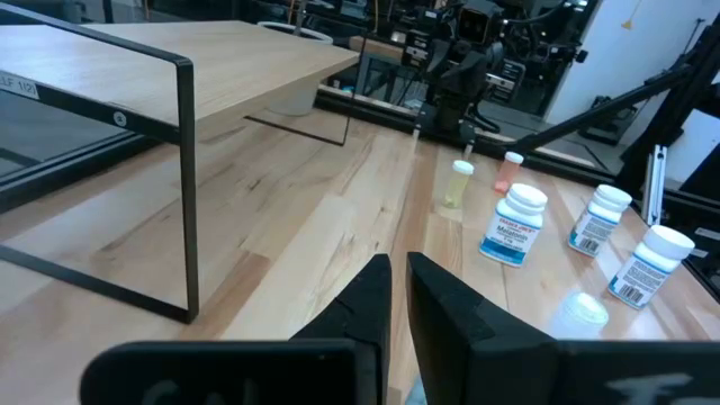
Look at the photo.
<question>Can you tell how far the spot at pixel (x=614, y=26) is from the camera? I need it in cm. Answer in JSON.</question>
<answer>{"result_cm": 374.5}</answer>
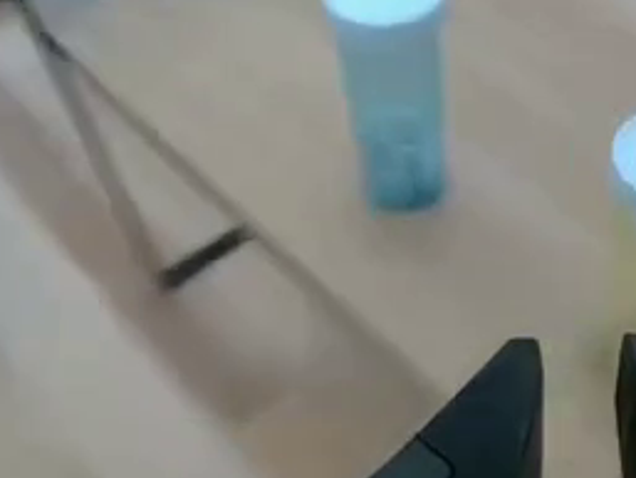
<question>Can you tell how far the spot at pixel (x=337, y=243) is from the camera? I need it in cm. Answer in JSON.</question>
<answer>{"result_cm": 21.4}</answer>
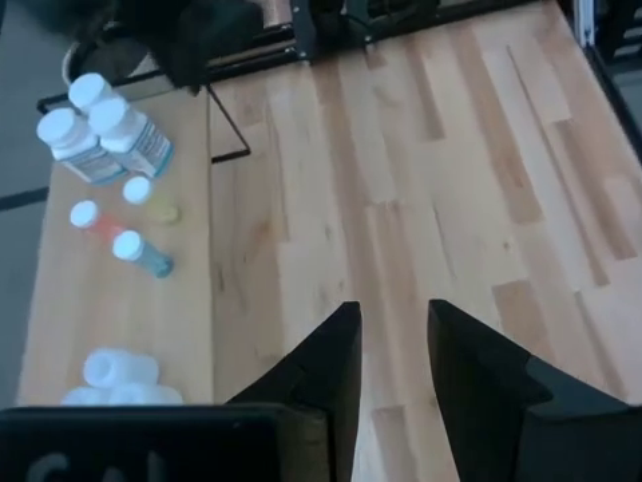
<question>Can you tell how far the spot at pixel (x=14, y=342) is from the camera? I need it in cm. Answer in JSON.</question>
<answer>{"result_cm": 155.1}</answer>
